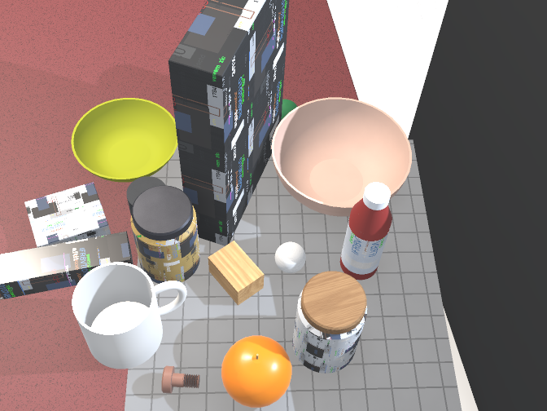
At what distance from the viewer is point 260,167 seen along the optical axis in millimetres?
998

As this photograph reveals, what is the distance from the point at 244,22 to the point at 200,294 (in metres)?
0.35

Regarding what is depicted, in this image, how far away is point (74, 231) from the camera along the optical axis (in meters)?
0.92

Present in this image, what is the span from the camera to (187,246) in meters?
0.86

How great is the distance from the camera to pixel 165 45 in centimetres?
116.1

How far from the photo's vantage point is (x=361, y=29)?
2151 millimetres

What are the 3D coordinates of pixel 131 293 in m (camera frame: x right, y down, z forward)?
(-0.172, 0.106, 0.878)

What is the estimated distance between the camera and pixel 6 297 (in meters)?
0.89

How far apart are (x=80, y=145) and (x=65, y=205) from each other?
101mm

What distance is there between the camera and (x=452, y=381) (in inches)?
33.69

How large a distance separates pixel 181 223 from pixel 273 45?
0.23 meters

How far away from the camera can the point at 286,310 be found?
902 millimetres

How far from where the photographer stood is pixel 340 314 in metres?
0.77

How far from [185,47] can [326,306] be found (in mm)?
305

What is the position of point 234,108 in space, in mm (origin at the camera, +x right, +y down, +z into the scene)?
(-41, -103, 772)

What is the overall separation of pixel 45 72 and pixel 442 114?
801 mm

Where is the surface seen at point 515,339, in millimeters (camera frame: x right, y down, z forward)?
(435, 240, 1280)

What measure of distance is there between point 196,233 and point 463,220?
29.69 inches
